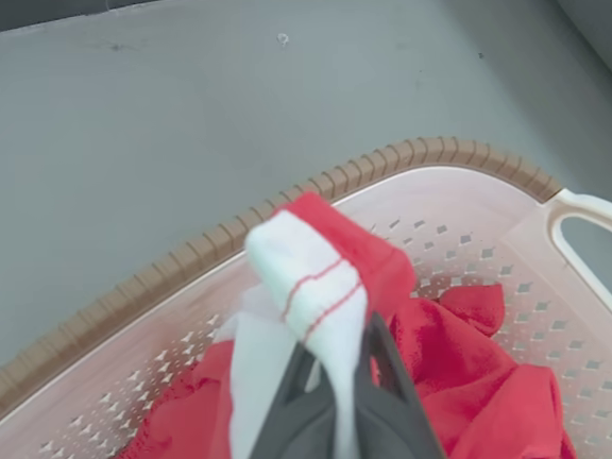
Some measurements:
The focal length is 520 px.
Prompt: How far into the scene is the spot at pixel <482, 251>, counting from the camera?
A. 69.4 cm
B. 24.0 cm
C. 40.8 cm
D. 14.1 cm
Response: B

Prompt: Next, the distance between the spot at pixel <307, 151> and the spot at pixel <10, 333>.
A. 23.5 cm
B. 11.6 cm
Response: A

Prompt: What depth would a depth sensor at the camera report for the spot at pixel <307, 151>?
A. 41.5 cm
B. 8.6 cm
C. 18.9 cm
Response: A

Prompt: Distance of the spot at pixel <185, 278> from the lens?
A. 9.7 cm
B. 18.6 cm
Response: B

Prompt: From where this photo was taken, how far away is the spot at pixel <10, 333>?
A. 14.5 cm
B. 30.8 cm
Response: B

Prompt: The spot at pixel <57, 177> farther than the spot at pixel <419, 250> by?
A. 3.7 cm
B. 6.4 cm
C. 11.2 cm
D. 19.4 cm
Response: C

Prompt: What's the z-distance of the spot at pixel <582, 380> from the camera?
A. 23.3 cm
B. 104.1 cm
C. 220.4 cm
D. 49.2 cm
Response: A

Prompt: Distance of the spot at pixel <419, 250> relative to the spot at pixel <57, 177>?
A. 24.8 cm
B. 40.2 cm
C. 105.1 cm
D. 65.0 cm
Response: A

